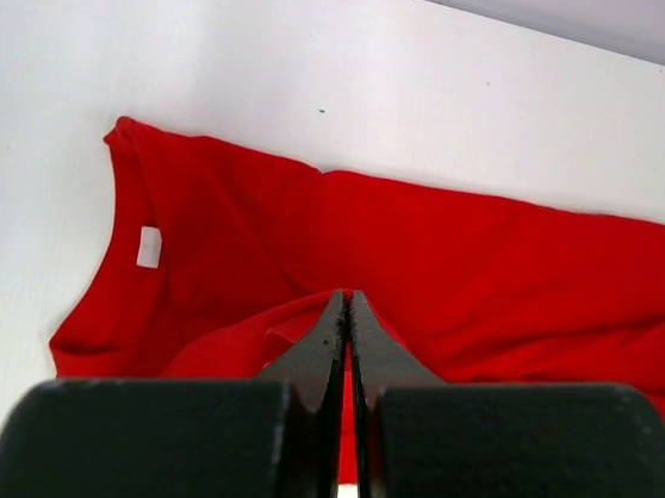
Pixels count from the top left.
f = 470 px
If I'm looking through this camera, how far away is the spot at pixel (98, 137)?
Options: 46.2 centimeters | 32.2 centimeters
32.2 centimeters
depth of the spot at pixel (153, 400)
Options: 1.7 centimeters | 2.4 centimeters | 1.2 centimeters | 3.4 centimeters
3.4 centimeters
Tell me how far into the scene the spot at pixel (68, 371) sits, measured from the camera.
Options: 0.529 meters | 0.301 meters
0.301 meters
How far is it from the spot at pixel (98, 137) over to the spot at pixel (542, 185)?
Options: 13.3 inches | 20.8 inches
13.3 inches
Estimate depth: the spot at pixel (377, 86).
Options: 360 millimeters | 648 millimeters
360 millimeters
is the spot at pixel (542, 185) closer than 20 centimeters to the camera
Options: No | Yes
No
